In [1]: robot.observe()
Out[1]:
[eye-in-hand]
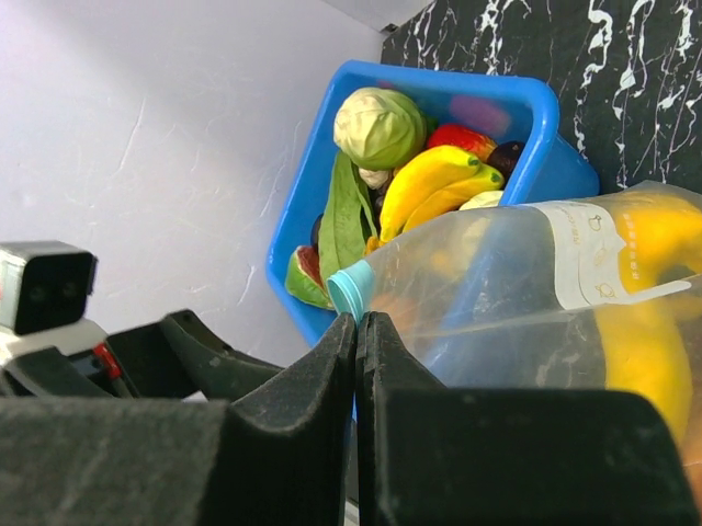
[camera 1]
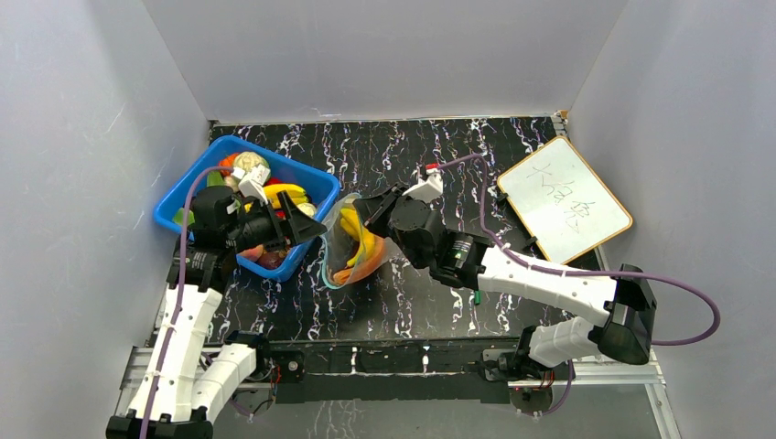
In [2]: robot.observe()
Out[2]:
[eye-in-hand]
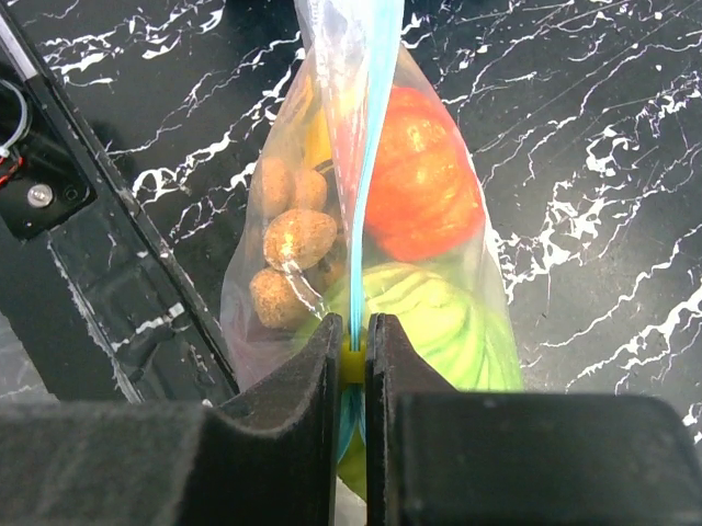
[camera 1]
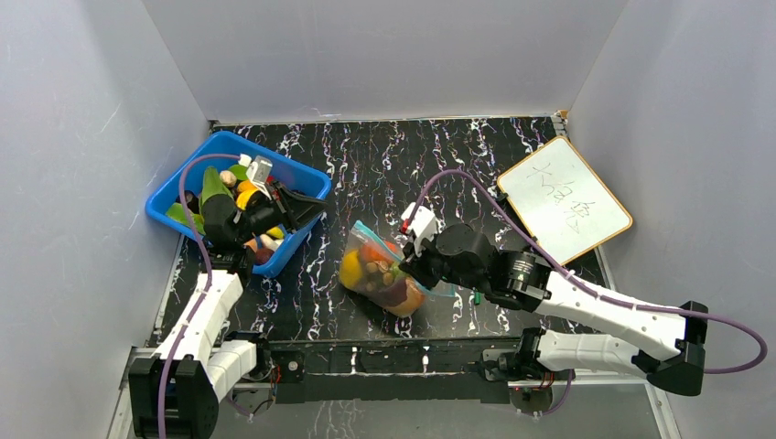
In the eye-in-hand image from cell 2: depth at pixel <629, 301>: 343 millimetres.
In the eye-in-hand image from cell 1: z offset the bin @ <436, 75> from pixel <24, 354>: 214 millimetres.
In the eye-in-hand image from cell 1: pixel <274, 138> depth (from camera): 715 millimetres.
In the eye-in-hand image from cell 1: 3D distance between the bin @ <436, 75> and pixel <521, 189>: 166 millimetres.
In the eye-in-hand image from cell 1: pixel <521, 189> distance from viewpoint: 313 millimetres.
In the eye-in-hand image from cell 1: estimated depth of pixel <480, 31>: 581 millimetres.
